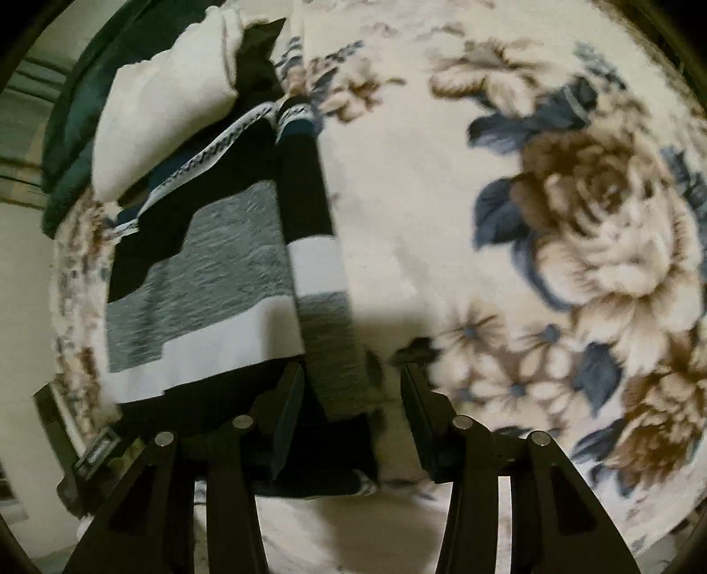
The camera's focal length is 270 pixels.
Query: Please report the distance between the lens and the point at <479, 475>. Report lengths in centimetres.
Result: That's 5.4cm.
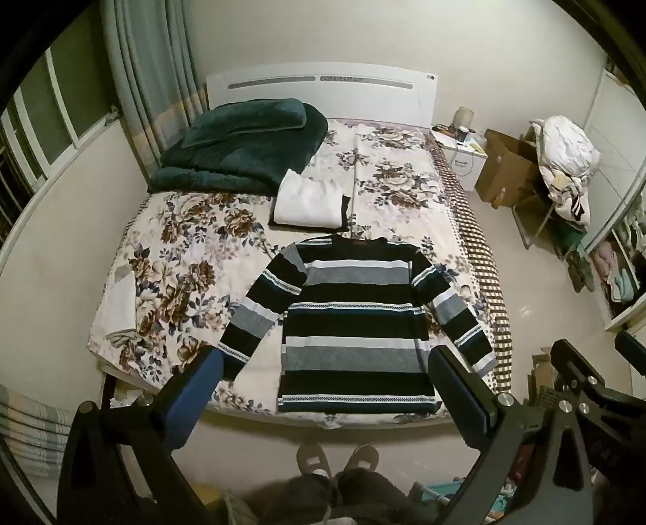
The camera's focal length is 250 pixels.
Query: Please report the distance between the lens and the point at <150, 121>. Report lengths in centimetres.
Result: That's 110.9cm.
